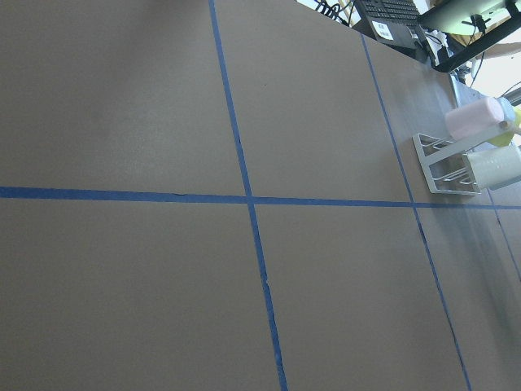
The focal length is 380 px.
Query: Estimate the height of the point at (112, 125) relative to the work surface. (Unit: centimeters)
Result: 0.0 cm.
